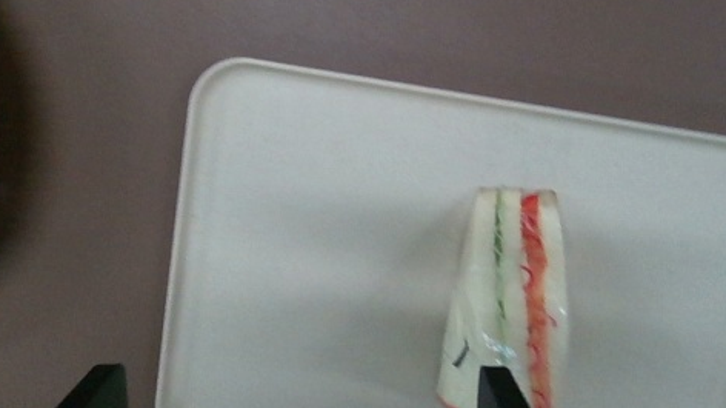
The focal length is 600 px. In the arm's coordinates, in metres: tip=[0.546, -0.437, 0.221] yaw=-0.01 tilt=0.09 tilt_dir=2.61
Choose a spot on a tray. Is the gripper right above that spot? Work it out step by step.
Tray: pixel (328, 185)
Where the gripper would land: (357, 223)
Error right in the picture ≈ -0.017 m
Error up in the picture ≈ 0.024 m
Picture right, in the arm's axes = (cos(yaw), sin(yaw)) = (cos(-0.01), sin(-0.01)) = (1.000, -0.010)
Picture up, in the arm's axes = (-sin(yaw), cos(yaw)) = (0.010, 1.000)
Move = error right × picture right + error up × picture up = -0.017 × (1.000, -0.010) + 0.024 × (0.010, 1.000) = (-0.017, 0.024) m
Goal = tip + move = (0.546, -0.437) + (-0.017, 0.024) = (0.529, -0.413) m
Distance to move = √((-0.017)² + 0.024²) = 0.029 m
Lined up (within 0.02 m)? 0.029 ≥ 0.02, so no
